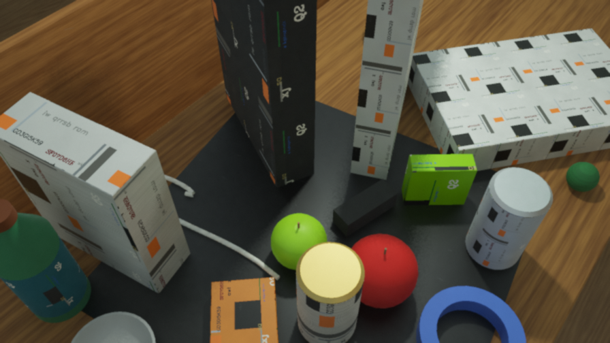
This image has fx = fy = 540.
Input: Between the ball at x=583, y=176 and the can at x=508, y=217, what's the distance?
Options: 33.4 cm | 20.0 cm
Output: 20.0 cm
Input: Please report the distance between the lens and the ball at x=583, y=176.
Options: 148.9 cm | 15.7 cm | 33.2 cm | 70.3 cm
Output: 70.3 cm
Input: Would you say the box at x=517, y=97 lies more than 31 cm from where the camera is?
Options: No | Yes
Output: Yes
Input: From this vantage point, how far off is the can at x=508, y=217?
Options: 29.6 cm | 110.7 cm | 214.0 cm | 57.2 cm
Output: 57.2 cm
